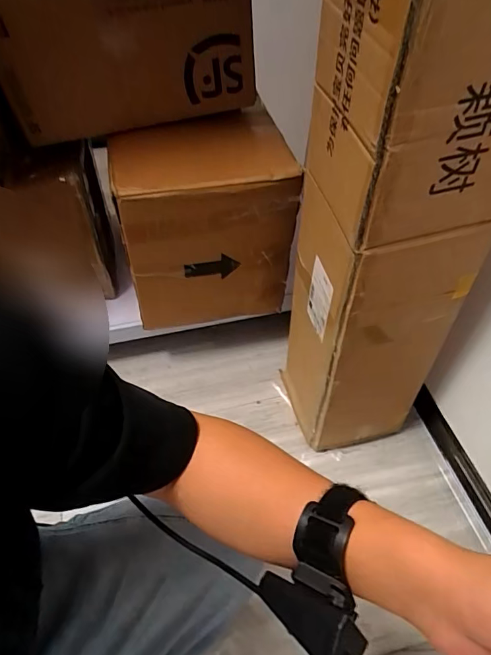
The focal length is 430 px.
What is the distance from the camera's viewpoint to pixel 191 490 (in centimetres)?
33.3

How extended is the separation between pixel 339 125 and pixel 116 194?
0.347m

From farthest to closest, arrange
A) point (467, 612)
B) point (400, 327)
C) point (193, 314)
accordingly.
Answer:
point (193, 314) > point (400, 327) > point (467, 612)

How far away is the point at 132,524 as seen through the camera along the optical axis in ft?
1.739

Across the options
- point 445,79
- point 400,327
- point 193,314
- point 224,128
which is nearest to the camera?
point 445,79

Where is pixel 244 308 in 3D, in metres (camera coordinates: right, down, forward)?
(-0.002, -0.041, 0.912)

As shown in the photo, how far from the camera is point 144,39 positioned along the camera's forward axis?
0.656 m

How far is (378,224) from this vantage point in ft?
1.511

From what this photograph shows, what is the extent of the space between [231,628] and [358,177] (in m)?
0.733

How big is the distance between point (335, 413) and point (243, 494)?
522 millimetres

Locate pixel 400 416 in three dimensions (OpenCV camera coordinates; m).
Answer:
(0.302, 0.173, 0.837)

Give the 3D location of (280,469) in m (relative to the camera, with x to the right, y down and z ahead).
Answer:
(0.025, 0.102, 0.308)

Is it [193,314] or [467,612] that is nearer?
[467,612]

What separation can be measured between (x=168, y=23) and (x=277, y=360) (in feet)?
2.301

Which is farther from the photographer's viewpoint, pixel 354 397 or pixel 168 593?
pixel 354 397

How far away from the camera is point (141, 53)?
69.3 cm

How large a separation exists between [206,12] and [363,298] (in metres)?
0.468

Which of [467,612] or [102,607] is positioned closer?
[467,612]

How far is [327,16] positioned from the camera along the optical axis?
44.5 centimetres

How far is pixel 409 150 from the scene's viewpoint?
0.399 metres

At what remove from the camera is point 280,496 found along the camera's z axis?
300 millimetres

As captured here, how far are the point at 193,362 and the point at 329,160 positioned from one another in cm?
62.5

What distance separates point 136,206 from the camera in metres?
0.673
